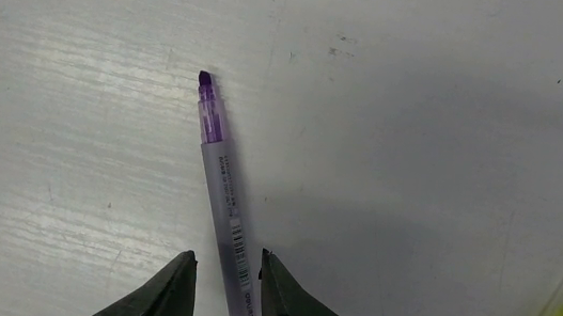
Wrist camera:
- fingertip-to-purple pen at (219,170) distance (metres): 0.03
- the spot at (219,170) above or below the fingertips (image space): above
